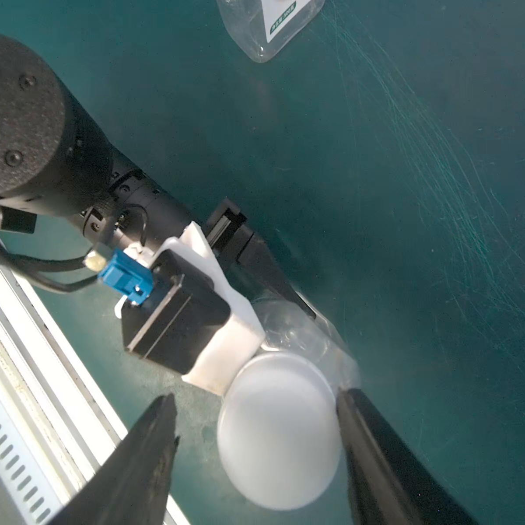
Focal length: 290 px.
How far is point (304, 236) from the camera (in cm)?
26.3
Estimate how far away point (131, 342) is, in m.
0.11
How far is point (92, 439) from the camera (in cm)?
27.6
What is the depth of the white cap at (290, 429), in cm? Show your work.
Actual size ≈ 4.1 cm
Opposite edges: (217, 439), (338, 424)
Apparent size = √((338 - 217)² + (439 - 424)²) = 122 px
Distance = focal length · actual size / apparent size = 290 · 4.1 / 122 = 9.7 cm
